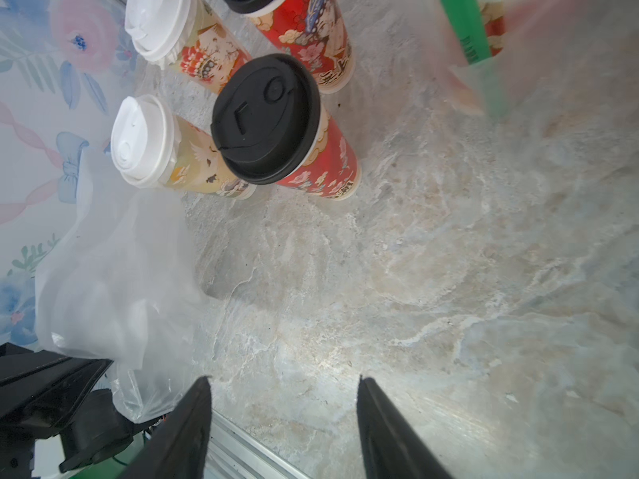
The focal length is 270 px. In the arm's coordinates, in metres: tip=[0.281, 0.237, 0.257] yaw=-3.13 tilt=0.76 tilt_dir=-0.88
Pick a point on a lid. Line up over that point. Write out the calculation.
Lid: pixel (264, 123)
Where the gripper would land: (402, 308)
Gap right in the picture ~ -0.056 m
Gap up in the picture ~ 0.135 m
Picture right, in the arm's axes = (cos(yaw), sin(yaw)) = (cos(-3.13), sin(-3.13)) = (-1.000, -0.012)
Picture up, in the arm's axes = (-sin(yaw), cos(yaw)) = (0.012, -1.000)
Move = gap right * picture right + gap up * picture up = -0.056 * (-1.000, -0.012) + 0.135 * (0.012, -1.000) = (0.058, -0.134) m
Target = tip + move = (0.281, 0.237) + (0.058, -0.134) = (0.339, 0.103) m
Distance to move = sqrt(0.058**2 + (-0.134)**2) = 0.146 m
Lined up before the move (within 0.02 m)? 0.146 >= 0.02, so no
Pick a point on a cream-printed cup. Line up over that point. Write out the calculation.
Cream-printed cup: pixel (166, 153)
Where the gripper would land: (402, 308)
Gap right in the picture ~ -0.188 m
Gap up in the picture ~ 0.146 m
Picture right, in the arm's axes = (cos(yaw), sin(yaw)) = (cos(-3.13), sin(-3.13)) = (-1.000, -0.012)
Picture up, in the arm's axes = (-sin(yaw), cos(yaw)) = (0.012, -1.000)
Move = gap right * picture right + gap up * picture up = -0.188 * (-1.000, -0.012) + 0.146 * (0.012, -1.000) = (0.190, -0.144) m
Target = tip + move = (0.281, 0.237) + (0.190, -0.144) = (0.471, 0.093) m
Distance to move = sqrt(0.190**2 + (-0.144)**2) = 0.238 m
Lined up before the move (within 0.02 m)? 0.238 >= 0.02, so no
